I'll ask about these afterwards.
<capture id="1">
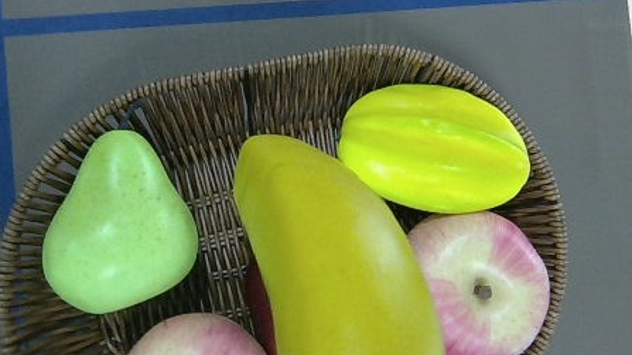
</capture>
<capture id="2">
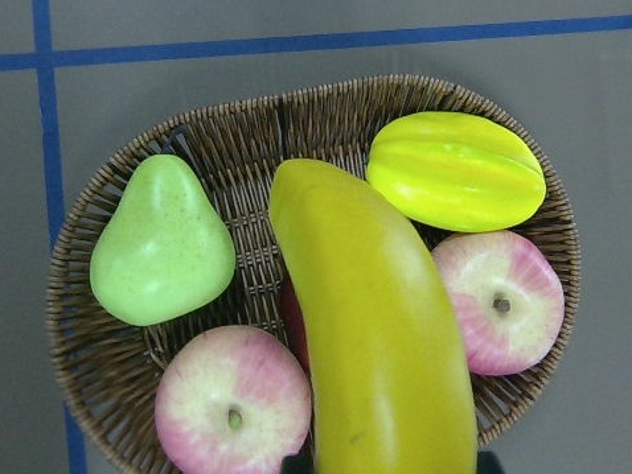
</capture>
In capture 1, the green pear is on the left.
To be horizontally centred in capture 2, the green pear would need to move right.
